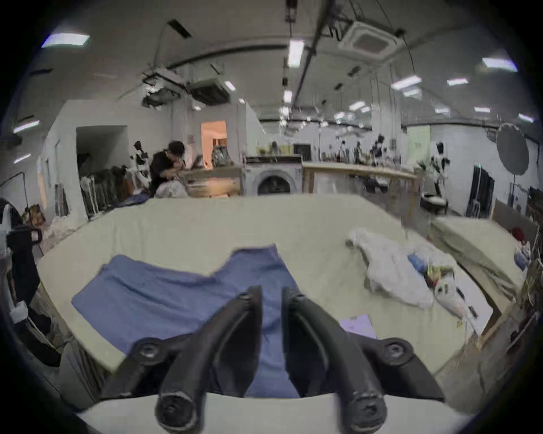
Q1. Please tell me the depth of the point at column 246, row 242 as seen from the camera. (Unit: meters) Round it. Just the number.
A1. 0.56

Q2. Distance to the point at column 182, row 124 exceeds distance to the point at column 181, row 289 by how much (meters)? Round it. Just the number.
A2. 4.59

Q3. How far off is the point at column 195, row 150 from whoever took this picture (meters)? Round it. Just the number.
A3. 5.96

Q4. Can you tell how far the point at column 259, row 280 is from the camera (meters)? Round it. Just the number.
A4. 0.39

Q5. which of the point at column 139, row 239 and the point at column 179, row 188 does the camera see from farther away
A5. point at column 179, row 188

